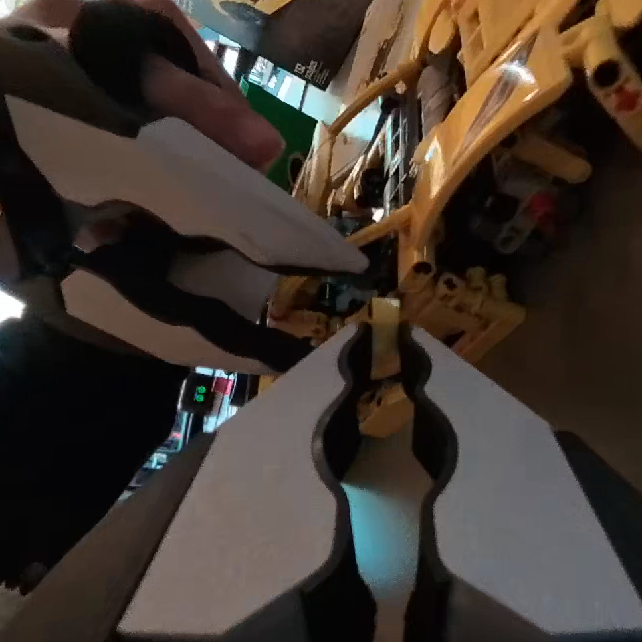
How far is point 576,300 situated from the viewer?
14.4cm

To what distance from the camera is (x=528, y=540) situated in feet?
0.224

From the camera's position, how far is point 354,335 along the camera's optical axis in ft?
0.409

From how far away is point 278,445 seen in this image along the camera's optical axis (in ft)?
0.303

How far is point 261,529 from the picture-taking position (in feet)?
0.248

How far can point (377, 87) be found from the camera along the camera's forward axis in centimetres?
21.5

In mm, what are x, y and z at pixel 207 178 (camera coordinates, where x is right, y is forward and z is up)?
(-27, 146, 34)

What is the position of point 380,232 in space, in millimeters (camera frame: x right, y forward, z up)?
(20, 170, 26)

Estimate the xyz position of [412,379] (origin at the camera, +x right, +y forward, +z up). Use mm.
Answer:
(23, 124, -15)

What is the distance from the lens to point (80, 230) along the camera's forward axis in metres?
0.205

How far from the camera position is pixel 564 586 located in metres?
0.061

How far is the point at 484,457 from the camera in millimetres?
85
